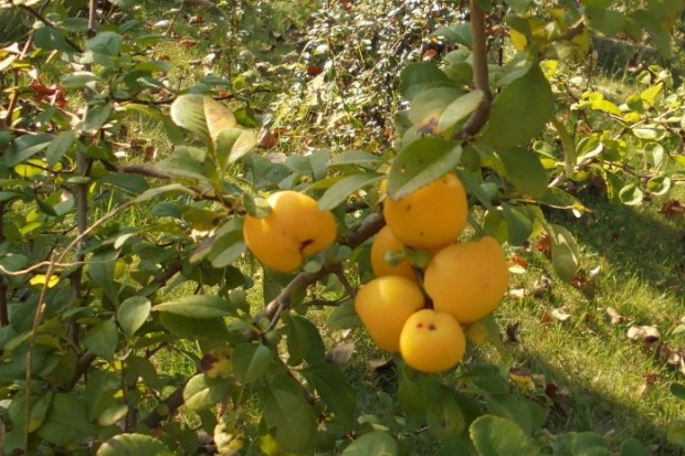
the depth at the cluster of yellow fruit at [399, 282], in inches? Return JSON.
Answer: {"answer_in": 27.6}
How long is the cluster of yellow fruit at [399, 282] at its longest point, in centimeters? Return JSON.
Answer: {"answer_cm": 13.5}
